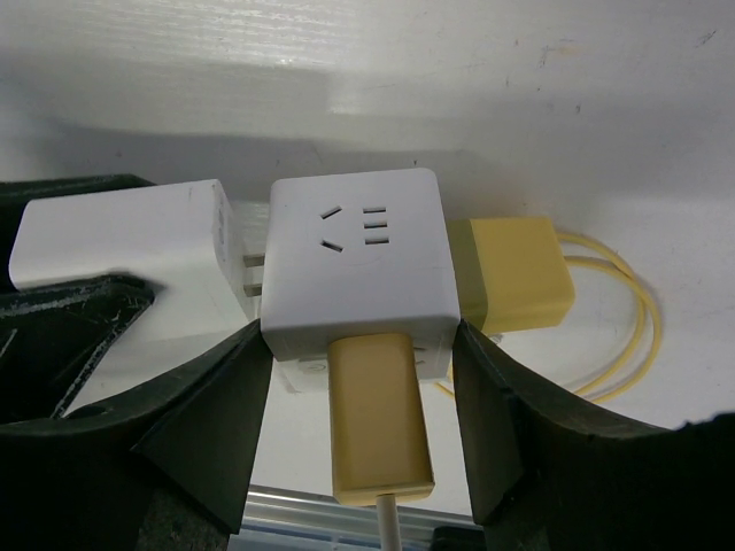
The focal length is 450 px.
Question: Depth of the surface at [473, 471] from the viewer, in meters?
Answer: Close to 0.111 m.

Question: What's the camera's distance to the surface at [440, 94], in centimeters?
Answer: Close to 16.8 cm.

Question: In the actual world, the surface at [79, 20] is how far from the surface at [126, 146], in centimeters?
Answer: Just about 4.9 cm.

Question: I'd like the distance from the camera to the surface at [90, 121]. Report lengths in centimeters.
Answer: 19.1 cm, roughly.

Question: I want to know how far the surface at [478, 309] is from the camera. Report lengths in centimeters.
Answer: I'd estimate 15.5 cm.

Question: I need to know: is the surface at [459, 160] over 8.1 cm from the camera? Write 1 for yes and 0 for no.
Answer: 1

